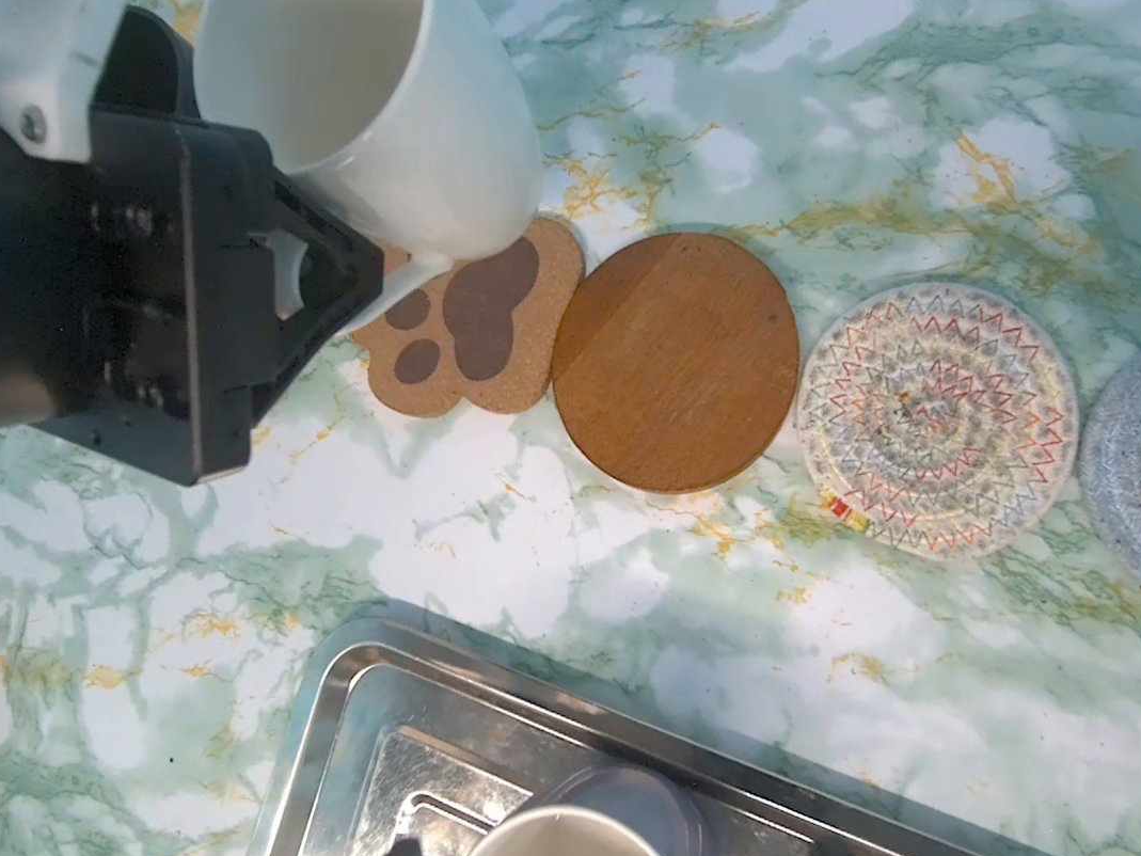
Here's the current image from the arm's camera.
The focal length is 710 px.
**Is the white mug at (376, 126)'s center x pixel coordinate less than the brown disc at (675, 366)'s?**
Yes

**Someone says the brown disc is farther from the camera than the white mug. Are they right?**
Yes

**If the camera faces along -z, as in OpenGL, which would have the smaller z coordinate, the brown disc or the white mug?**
The brown disc

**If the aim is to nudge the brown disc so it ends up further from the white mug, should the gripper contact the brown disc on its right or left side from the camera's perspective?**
Left

